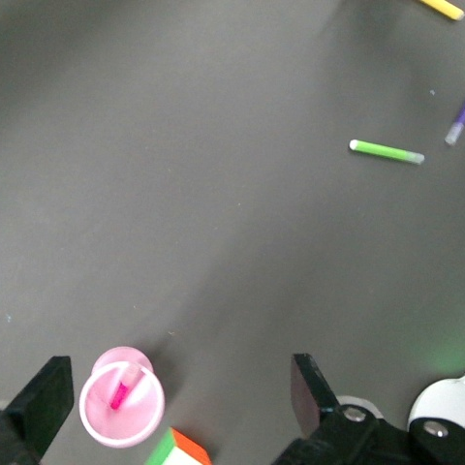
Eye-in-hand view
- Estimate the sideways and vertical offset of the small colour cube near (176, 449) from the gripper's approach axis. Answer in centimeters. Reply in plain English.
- Aligning the claw with the small colour cube near (176, 449) in the gripper frame takes 2.6 cm left and 22.1 cm down.
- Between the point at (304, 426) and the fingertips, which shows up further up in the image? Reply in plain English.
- The fingertips are further up in the image.
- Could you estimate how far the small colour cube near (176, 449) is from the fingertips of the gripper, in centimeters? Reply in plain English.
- The small colour cube near (176, 449) is located 35.0 cm from the end effector's fingertips.
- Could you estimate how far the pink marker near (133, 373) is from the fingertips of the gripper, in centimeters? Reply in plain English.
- The pink marker near (133, 373) is located 30.0 cm from the end effector's fingertips.
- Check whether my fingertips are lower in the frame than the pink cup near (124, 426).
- No.
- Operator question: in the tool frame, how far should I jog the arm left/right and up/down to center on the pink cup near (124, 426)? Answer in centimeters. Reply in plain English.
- Aligning the claw with the pink cup near (124, 426) in the gripper's frame takes 8.5 cm left and 18.0 cm down.
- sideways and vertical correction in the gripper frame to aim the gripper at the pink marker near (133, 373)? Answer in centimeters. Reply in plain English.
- To line the gripper up with the pink marker near (133, 373) in its own frame, it should move 7.6 cm left and 12.1 cm down.
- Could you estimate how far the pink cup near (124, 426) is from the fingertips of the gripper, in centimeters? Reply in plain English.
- The pink cup near (124, 426) is located 32.0 cm from the end effector's fingertips.
